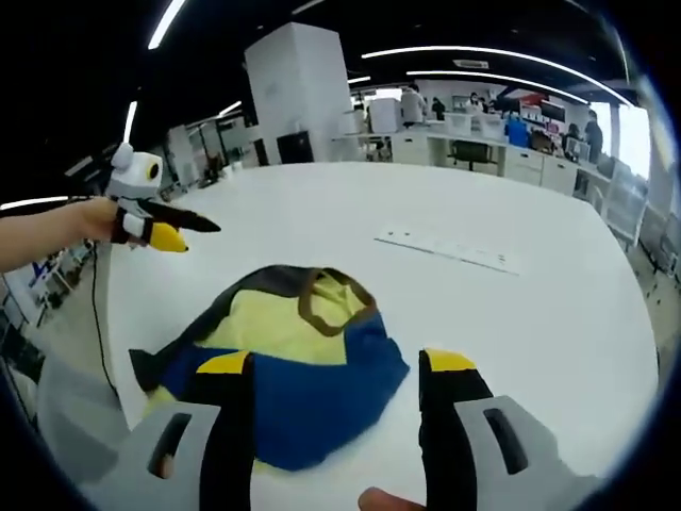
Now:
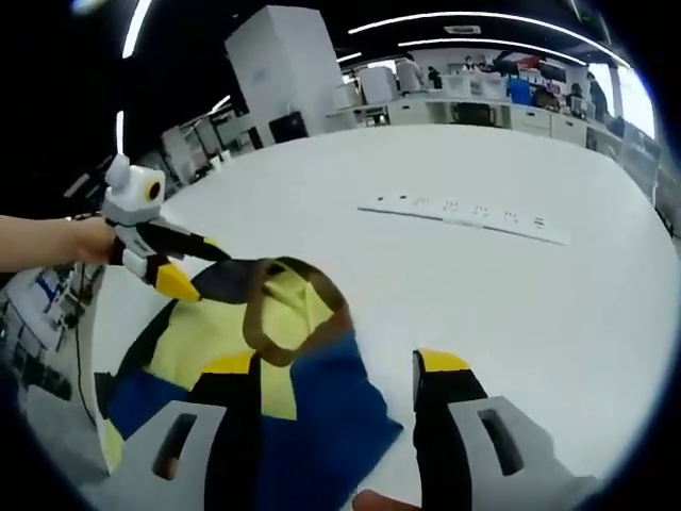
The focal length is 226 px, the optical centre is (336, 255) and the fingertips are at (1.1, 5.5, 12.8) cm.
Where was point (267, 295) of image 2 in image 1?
[312, 292]
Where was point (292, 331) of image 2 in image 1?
[336, 315]
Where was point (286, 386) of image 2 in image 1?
[336, 346]
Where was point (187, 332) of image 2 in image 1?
[252, 315]
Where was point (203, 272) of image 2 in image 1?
[257, 272]
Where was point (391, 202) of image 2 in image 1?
[397, 237]
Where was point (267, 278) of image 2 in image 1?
[314, 281]
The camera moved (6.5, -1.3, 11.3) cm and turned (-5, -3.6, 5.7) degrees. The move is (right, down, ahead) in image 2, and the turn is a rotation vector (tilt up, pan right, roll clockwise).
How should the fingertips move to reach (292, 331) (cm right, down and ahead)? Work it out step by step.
Same point in image 1: (336, 315)
Lens distortion: small
With the camera's turn undone = (336, 315) rotated by (5, 3.6, -5.7) degrees = (355, 293)
Parallax in x = 355 - 292 = 63 px
Pixels from centre = 355 - 336 = 19 px
Depth = (focal length * move right - pixels from centre * move ahead) / parallax = (226 * 6.5 - 19 * 11.3) / 63 = (1469 - 214.7) / 63 = 1254.3 / 63 = 19.9 cm
Right of the camera ~ -4.1 cm
Down from the camera ~ 7.1 cm
Offset = (right, down, depth) - fingertips = (-4.1, 7.1, 19.9) - (1.1, 5.5, 12.8) = (-5.2, 1.6, 7.1) cm
Between the fingers? no
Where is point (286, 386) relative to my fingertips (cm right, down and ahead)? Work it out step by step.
Same point in image 1: (336, 346)
Lens distortion: too large to triangulate
Estimated depth ~ 14.7 cm
Right of the camera ~ -3.7 cm
Down from the camera ~ 9.9 cm
Offset = (right, down, depth) - fingertips = (-3.7, 9.9, 14.7) - (1.1, 5.5, 12.8) = (-4.8, 4.4, 1.9) cm
Between the fingers? no
